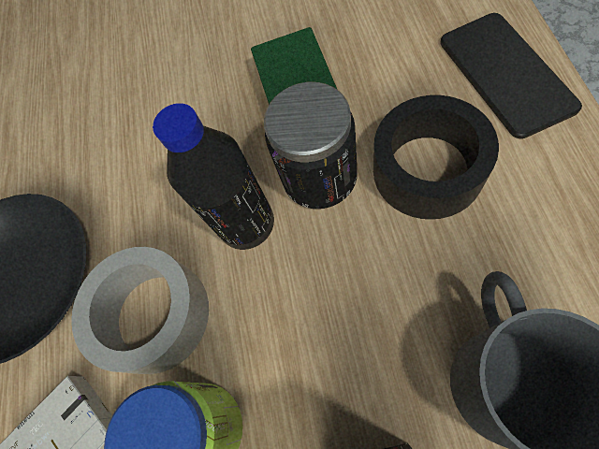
**Question:** Tell me the distance between the camera and the phone at x=510, y=76.
A: 849 mm
B: 1644 mm
C: 439 mm
**Answer:** C

**Question:** Are the camera and the bottle at x=213, y=178 less than 400 mm apart?
A: Yes
B: No
**Answer:** A

**Question:** Give me the range from the camera to pixel x=313, y=353.
A: 218 mm
B: 373 mm
**Answer:** B

**Question:** Let me know whether the jar at x=313, y=143 is farther from the camera than 600 mm.
A: No
B: Yes
**Answer:** A

